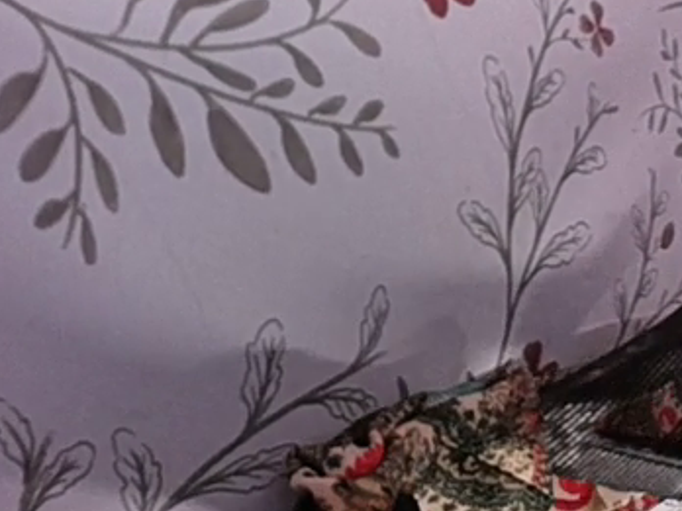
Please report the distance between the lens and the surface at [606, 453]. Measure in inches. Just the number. 4.8
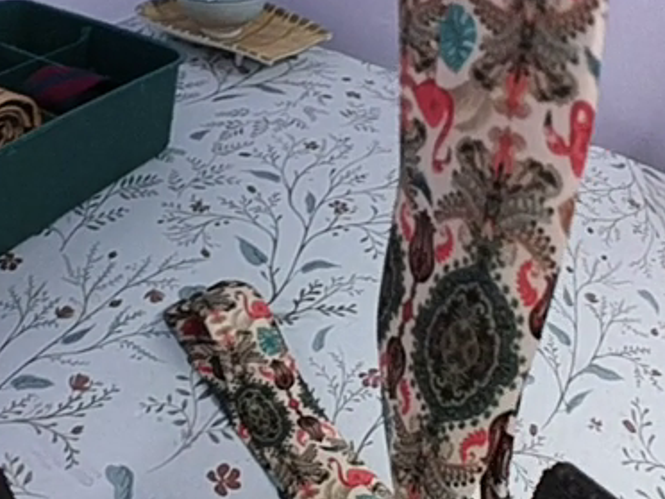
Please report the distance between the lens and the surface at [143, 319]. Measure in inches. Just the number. 13.5
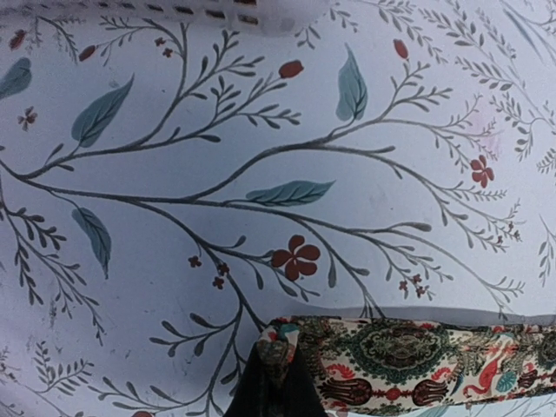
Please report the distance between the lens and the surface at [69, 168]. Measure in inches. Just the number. 3.7
